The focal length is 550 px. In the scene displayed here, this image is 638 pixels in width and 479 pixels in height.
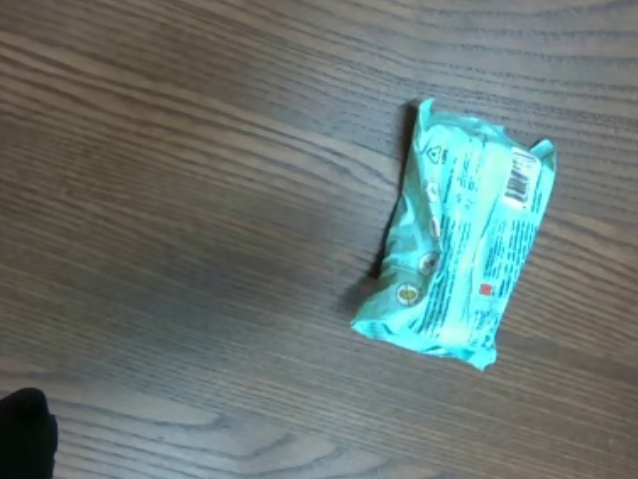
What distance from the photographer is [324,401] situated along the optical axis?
0.309 meters

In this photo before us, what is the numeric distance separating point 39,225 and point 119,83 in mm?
84

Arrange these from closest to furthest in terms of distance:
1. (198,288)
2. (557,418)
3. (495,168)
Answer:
(495,168)
(198,288)
(557,418)

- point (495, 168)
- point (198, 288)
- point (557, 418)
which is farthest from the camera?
point (557, 418)

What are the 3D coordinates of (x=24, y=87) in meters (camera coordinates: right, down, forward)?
(-0.146, -0.075, 0.271)

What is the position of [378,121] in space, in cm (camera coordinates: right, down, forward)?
(3.1, -6.2, 28.4)

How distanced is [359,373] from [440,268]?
0.081 meters

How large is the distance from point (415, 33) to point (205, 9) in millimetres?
106

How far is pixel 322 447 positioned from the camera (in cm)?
31.3

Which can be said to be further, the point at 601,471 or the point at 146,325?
the point at 601,471

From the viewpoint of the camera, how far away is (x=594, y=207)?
0.300 metres

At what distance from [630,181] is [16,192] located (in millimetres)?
327

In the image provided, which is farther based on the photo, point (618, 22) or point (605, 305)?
point (605, 305)

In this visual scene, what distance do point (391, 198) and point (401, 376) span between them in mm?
100

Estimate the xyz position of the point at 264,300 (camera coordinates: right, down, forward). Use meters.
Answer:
(-0.029, 0.033, 0.297)

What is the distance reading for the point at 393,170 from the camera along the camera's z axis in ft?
0.949

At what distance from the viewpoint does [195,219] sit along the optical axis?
28.7 centimetres

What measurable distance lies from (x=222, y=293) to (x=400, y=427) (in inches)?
4.98

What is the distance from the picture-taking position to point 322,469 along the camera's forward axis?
31.5 centimetres

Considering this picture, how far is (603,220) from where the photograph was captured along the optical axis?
0.302 metres

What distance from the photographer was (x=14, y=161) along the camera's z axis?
27.6cm

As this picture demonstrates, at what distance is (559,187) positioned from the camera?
297mm
